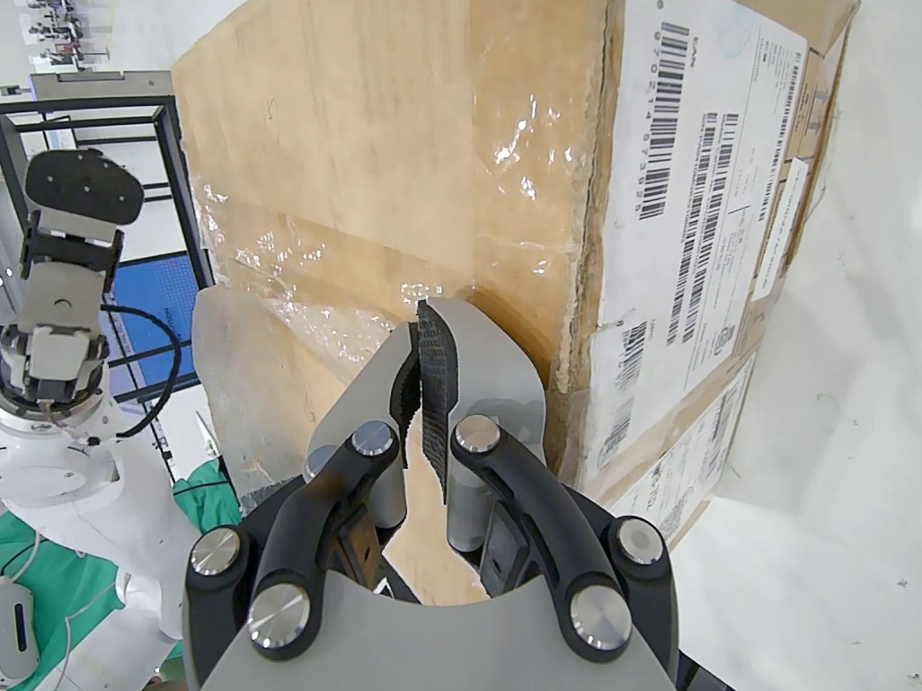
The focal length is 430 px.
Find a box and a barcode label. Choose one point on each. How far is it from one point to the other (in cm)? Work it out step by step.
Box: pixel (544, 92), depth ≈ 7.1 cm
Barcode label: pixel (671, 39), depth ≈ 6.8 cm
Difference across the image ≈ 2.3 cm
Depth difference = 7.1 - 6.8 = 0.3 cm
Total distance = sqrt(difference across the image^2 + depth difference^2) = sqrt(2.3^2 + 0.3^2) = 2.3 cm
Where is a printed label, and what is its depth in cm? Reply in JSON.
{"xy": [711, 75], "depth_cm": 8.0}
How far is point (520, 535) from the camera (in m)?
0.071
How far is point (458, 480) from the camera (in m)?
0.081
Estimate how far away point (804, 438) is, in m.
0.194
